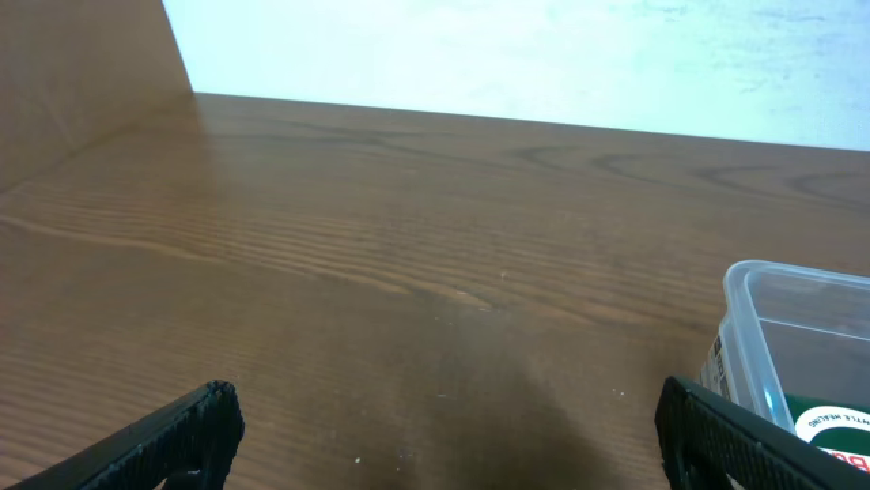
How far is it, along the gripper's heading, from the fingertips to the container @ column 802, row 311?
[A] 0.115 m
[B] 0.242 m
[C] 0.054 m
[A] 0.115 m
Which direction and how far sideways to align the fingertips with the container?
[A] 0.185 m to the left
[B] 0.185 m to the right
[B] 0.185 m to the right
